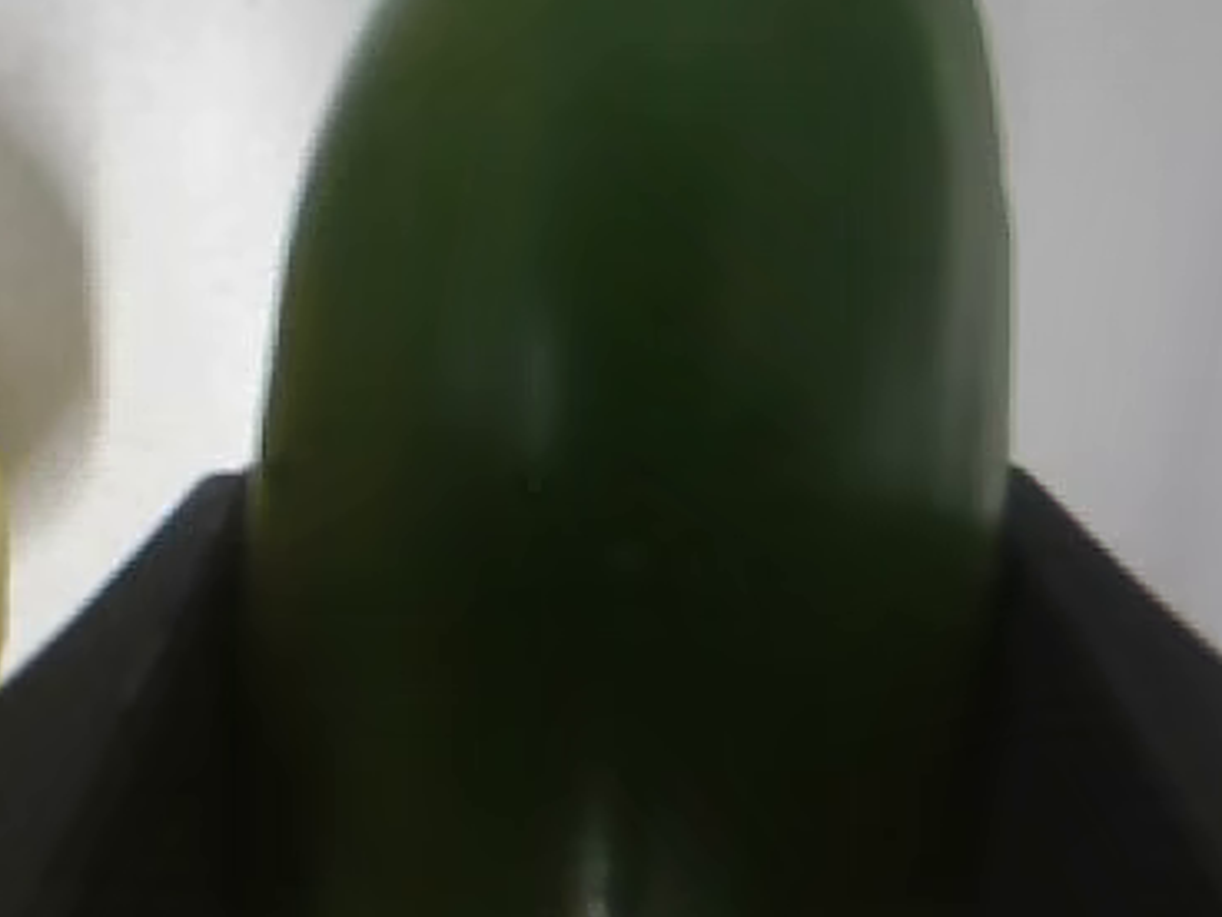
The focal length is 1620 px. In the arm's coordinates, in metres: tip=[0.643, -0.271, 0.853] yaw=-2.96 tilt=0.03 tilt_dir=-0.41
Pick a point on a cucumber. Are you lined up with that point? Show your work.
Cucumber: at (632, 466)
Where the gripper would land: (606, 574)
Offset right in the image ≈ 0.002 m
Offset up in the image ≈ 0.025 m
Image right, in the arm's axes = (cos(yaw), sin(yaw)) = (cos(-2.96), sin(-2.96)) = (-0.984, -0.181)
Image up, in the arm's axes = (-sin(yaw), cos(yaw)) = (0.181, -0.984)
Move = offset right · image right + offset up · image up = 0.002 · (-0.984, -0.181) + 0.025 · (0.181, -0.984) = (0.003, -0.025) m
Target = tip + move = (0.643, -0.271) + (0.003, -0.025) = (0.646, -0.296) m
Distance to move = √(0.003² + (-0.025)²) = 0.025 m
Lined up (within 0.02 m)? 0.025 ≥ 0.02, so no
